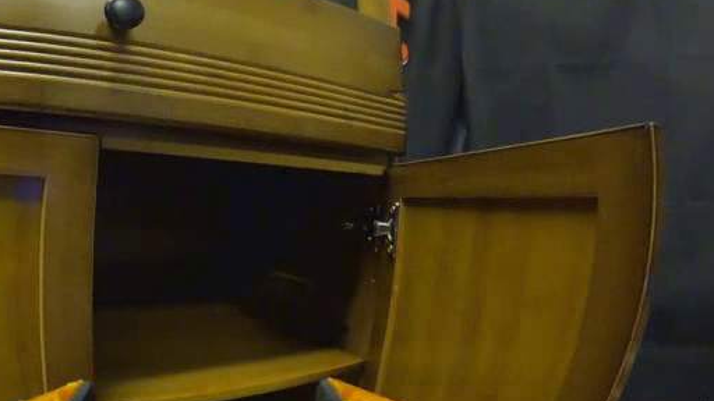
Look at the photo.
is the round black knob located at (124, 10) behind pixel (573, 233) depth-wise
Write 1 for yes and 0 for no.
0
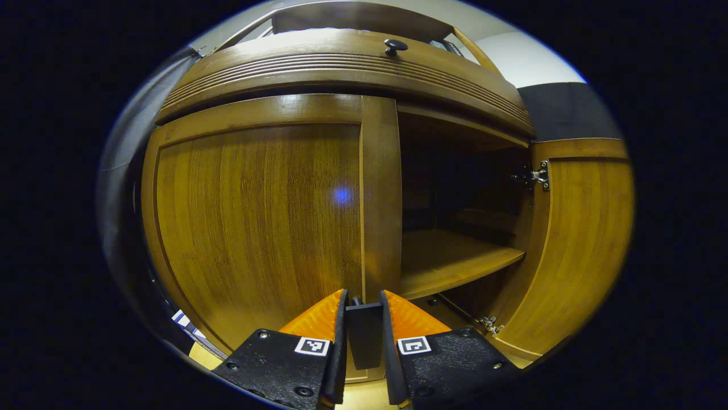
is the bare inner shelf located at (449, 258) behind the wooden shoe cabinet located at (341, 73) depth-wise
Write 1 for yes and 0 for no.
1
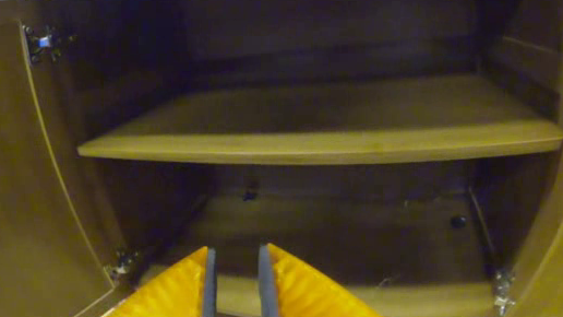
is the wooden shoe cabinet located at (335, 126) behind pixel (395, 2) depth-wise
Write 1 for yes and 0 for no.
0
